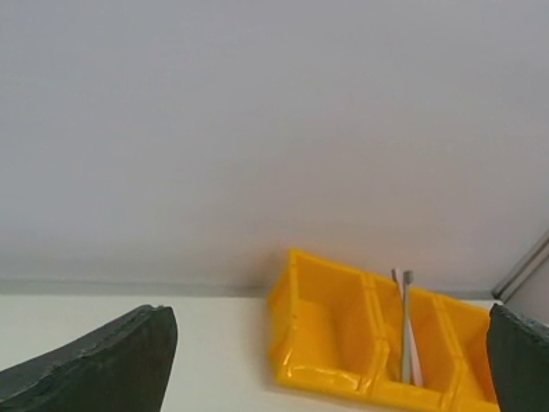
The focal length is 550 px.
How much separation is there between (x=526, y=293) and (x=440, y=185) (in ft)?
1.335

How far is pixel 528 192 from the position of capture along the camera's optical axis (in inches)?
33.94

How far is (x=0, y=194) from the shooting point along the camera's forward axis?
0.557 m

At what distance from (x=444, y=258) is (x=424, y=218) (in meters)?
0.136

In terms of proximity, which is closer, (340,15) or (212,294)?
(340,15)

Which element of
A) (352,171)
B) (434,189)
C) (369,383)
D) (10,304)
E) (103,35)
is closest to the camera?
(103,35)

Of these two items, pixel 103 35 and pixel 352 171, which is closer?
pixel 103 35

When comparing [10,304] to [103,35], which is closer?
[103,35]

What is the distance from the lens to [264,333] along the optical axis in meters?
0.697

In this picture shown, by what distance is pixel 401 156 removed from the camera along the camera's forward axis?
708 millimetres

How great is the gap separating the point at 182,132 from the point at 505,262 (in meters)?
0.697

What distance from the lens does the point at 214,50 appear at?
0.531 meters

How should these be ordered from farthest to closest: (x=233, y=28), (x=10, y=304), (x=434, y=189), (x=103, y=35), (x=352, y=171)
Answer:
(x=434, y=189), (x=352, y=171), (x=10, y=304), (x=233, y=28), (x=103, y=35)

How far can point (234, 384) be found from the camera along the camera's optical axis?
615 millimetres

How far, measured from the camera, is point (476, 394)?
2.480ft

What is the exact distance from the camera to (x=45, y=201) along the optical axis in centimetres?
57.9

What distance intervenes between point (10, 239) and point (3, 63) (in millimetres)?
198

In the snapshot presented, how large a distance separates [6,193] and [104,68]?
16.5cm

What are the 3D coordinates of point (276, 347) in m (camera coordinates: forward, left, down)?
(0.643, -0.003, 0.170)

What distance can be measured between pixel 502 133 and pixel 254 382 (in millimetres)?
476

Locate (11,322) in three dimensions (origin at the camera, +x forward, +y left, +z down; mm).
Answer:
(572, 268, 120)

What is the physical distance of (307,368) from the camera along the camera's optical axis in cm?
61.8

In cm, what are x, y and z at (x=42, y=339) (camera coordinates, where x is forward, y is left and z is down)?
(57.1, 23.8, 13.8)
